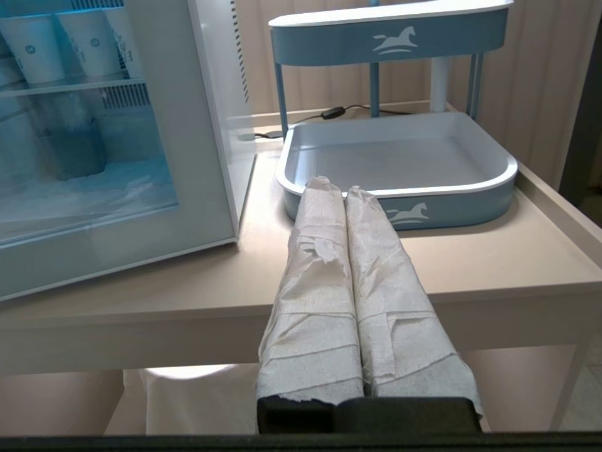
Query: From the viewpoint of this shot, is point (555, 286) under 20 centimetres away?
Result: No
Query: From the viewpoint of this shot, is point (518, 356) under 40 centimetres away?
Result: No
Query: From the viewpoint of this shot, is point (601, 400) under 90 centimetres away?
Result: No
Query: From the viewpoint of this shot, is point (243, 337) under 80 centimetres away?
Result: Yes
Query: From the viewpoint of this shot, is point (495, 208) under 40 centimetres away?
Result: No
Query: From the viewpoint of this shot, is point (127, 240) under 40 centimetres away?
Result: No
